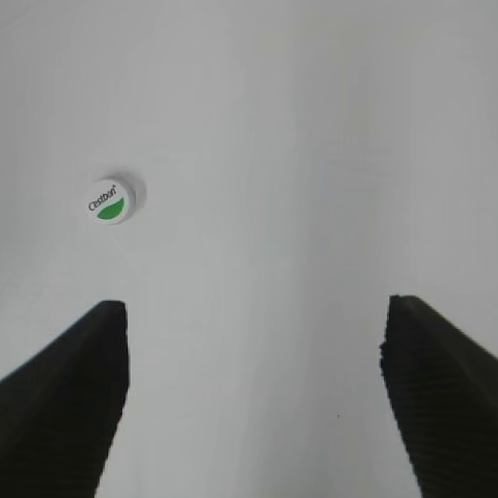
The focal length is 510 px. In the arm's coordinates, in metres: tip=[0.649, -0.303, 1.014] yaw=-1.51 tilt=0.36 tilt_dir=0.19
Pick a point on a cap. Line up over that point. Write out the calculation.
Cap: pixel (112, 200)
Where the gripper would land: (267, 243)
Gap right in the image ≈ -0.102 m
Gap up in the image ≈ 0.030 m
Image right, in the arm's axes = (cos(yaw), sin(yaw)) = (cos(-1.51), sin(-1.51)) = (0.061, -0.998)
Image up, in the arm's axes = (-sin(yaw), cos(yaw)) = (0.998, 0.061)
Move = gap right * image right + gap up * image up = -0.102 * (0.061, -0.998) + 0.030 * (0.998, 0.061) = (0.024, 0.104) m
New position = tip + move = (0.649, -0.303) + (0.024, 0.104) = (0.673, -0.199) m
Distance to move = sqrt(0.024^2 + 0.104^2) = 0.107 m
Lined up before moving (within 0.02 m)? 0.107 >= 0.02, so no
